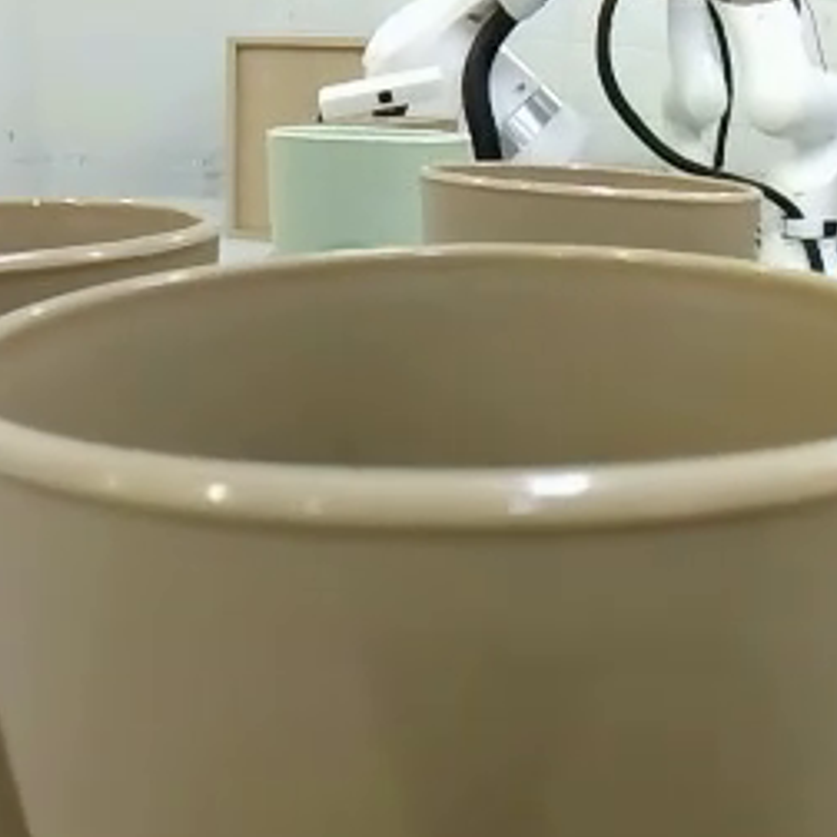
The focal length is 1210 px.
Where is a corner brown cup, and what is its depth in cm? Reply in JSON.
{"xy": [476, 200], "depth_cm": 27.2}
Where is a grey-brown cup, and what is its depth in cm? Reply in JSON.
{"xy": [469, 616], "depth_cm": 5.6}
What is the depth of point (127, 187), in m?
3.31
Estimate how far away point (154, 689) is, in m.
0.06
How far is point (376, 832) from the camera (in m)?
0.06
